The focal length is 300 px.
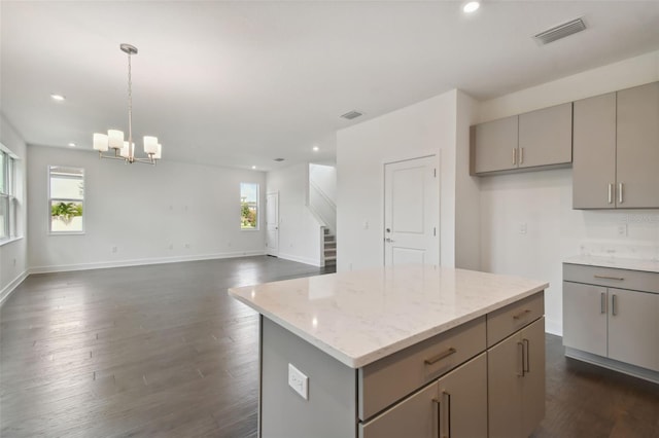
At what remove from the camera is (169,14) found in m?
2.16

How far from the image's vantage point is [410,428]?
995 millimetres

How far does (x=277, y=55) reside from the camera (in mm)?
2732

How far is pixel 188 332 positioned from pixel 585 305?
3.89 meters

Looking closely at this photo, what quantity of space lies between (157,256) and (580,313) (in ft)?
28.1

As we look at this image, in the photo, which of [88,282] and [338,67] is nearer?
[338,67]

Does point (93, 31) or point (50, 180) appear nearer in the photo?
point (93, 31)

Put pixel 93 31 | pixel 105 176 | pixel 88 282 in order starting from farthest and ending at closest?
pixel 105 176 > pixel 88 282 > pixel 93 31

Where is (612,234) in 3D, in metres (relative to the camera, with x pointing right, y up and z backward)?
(2.73, -0.15, -2.91)

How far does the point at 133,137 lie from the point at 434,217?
539cm

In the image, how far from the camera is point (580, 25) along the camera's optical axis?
2.30m

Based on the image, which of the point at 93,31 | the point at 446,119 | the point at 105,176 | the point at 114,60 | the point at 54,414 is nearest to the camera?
the point at 54,414

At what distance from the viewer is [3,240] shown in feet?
15.9

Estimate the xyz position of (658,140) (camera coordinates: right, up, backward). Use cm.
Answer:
(270, 65, -247)

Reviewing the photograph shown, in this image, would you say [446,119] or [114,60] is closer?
[114,60]

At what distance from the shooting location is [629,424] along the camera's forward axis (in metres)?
1.88

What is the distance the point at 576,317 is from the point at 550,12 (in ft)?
8.27

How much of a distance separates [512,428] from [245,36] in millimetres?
3138

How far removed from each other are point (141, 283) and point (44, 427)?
4.24m

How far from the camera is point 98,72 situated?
3.03 m

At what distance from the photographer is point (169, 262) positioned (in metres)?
7.97

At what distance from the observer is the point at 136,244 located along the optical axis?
763cm

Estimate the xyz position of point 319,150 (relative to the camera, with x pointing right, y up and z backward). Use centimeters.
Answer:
(-22, 152, -670)
